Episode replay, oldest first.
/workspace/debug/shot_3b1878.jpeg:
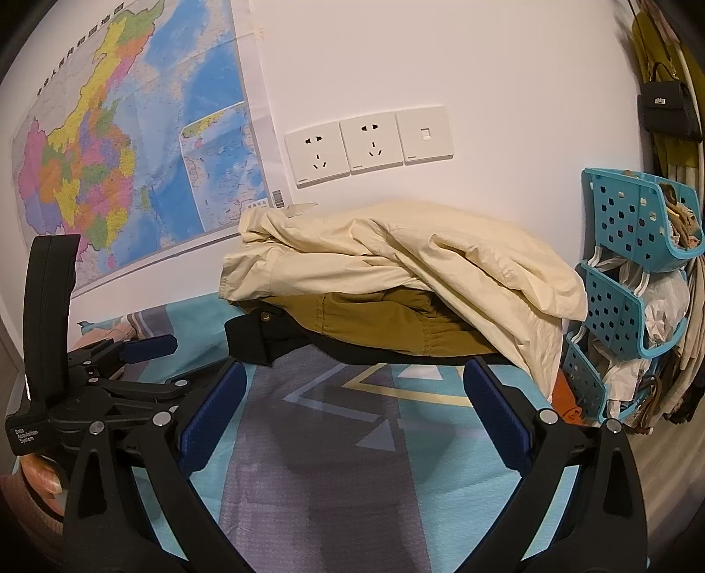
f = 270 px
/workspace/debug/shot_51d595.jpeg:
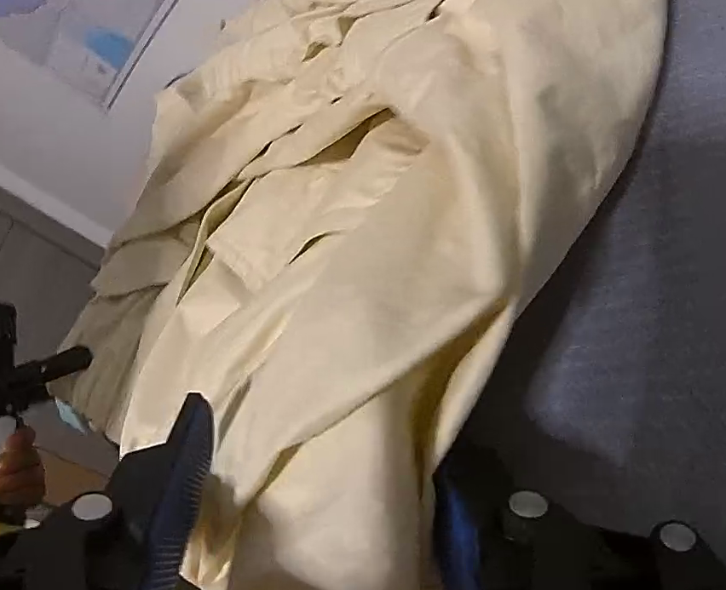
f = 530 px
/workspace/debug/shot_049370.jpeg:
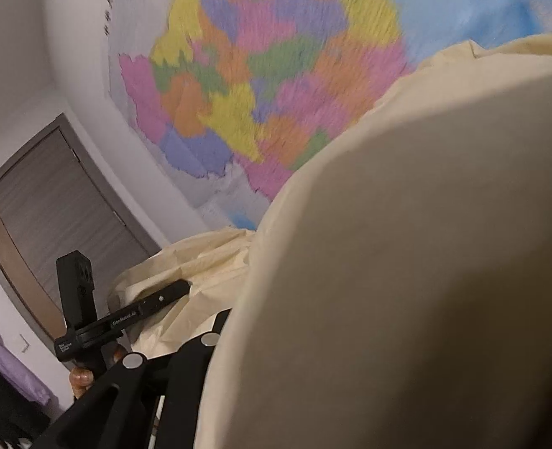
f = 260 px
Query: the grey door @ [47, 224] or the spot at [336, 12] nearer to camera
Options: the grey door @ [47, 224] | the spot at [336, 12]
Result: the spot at [336, 12]
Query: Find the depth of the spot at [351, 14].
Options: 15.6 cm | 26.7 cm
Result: 15.6 cm
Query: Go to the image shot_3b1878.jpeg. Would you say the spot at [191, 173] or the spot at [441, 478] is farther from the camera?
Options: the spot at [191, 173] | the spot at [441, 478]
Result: the spot at [191, 173]
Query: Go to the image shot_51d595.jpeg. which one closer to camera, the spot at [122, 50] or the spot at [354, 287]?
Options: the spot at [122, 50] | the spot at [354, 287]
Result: the spot at [354, 287]
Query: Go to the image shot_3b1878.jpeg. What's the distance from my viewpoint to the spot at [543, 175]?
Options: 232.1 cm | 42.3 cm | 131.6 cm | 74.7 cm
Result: 42.3 cm
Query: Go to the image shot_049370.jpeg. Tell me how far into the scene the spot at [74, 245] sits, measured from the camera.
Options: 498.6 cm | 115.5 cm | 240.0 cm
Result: 115.5 cm
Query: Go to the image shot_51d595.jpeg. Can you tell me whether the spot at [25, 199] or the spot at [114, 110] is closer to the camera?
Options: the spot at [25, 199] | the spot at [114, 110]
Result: the spot at [114, 110]
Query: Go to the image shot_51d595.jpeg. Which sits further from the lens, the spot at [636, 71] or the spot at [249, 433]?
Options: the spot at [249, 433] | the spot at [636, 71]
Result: the spot at [636, 71]
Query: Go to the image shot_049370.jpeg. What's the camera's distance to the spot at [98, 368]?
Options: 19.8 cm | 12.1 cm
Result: 19.8 cm
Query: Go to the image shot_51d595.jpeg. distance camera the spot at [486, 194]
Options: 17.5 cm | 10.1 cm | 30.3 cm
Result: 10.1 cm
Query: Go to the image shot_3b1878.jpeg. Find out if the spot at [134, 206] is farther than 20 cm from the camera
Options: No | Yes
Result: Yes
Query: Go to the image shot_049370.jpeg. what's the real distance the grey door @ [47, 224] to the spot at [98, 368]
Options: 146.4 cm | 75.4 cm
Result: 146.4 cm
